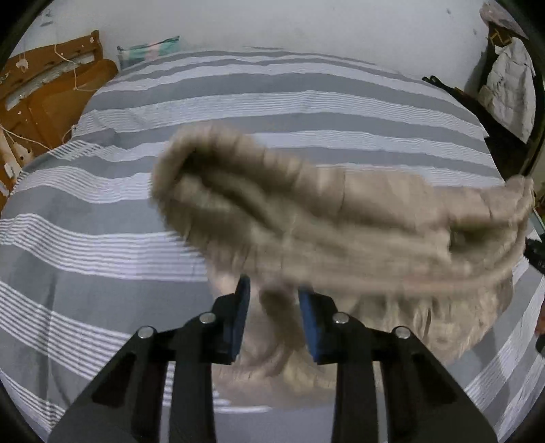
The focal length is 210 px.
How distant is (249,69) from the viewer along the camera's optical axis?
59.7cm

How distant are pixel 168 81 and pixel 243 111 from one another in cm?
32.7

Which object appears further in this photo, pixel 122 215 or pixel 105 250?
pixel 122 215

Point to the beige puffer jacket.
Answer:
(340, 218)

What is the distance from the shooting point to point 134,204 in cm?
35.5

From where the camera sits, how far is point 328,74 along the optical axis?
2.007 ft

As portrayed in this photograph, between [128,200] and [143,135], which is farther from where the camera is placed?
[143,135]

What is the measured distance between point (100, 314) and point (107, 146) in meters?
0.53

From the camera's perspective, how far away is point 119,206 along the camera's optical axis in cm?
34.9

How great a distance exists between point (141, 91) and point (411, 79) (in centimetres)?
119.0

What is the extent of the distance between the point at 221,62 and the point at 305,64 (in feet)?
1.05

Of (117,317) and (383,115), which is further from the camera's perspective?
(383,115)

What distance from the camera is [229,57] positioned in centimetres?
63.6

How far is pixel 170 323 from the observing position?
0.22 meters

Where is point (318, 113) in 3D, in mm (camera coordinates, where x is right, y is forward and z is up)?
(151, 591, 349)

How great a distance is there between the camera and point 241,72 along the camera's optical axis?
591 millimetres

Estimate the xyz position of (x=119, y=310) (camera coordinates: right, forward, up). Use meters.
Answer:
(-0.215, 0.221, -0.123)

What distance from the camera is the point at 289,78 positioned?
60.1cm
